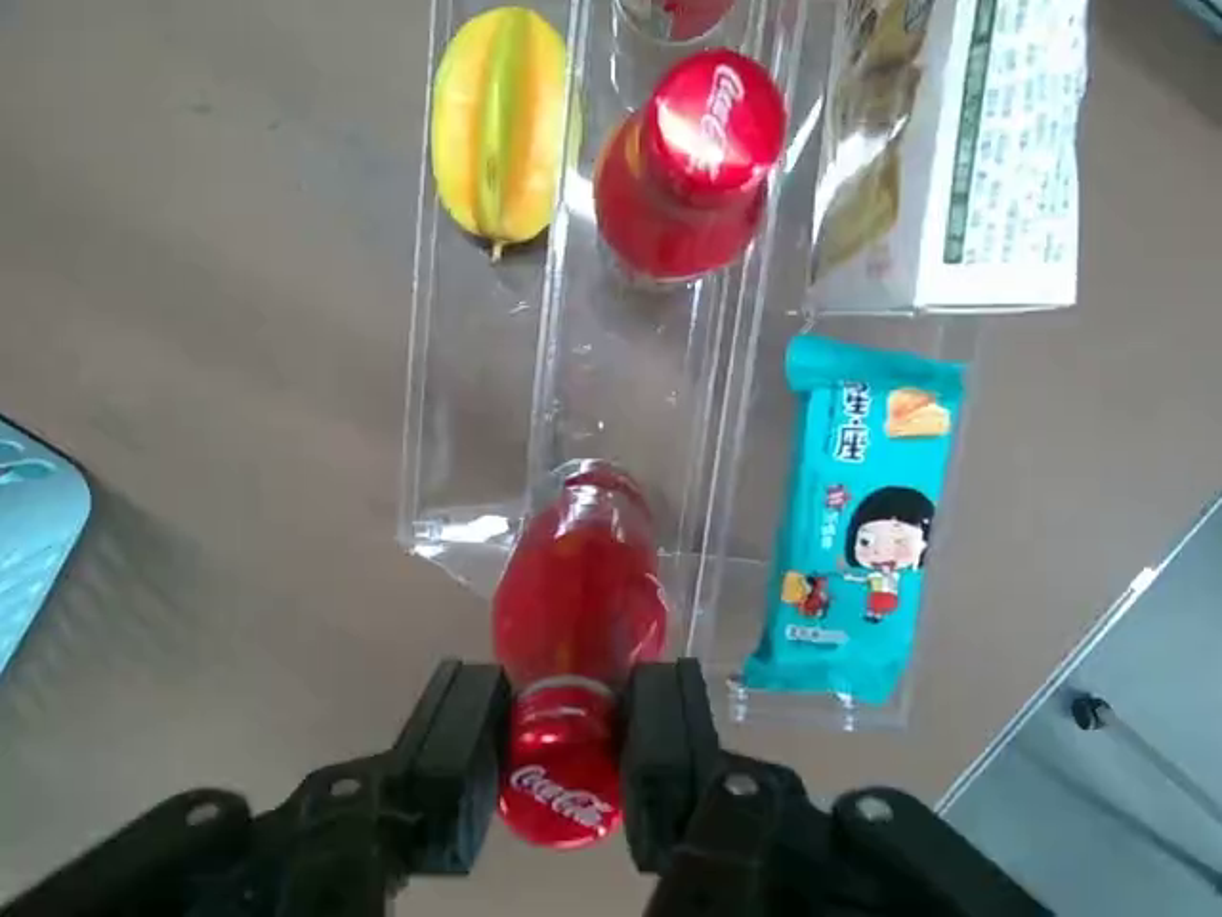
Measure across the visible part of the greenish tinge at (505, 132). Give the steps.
Actual span ≈ 6.3 cm
Edges: (432, 129), (564, 135)
Span in pixels = sqrt((564 - 432)^2 + (135 - 129)^2) = 132 px
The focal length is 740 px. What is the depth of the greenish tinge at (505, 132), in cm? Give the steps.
Distance from the camera = focal length * actual span / span in pixels = 740 * 6.3 / 132 = 35.3 cm
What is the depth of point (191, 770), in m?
0.453
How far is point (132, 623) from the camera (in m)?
0.435
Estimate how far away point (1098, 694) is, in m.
1.282
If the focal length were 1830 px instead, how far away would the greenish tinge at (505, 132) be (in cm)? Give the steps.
Distance from the camera = focal length * actual span / span in pixels = 1830 * 6.3 / 132 = 87.3 cm
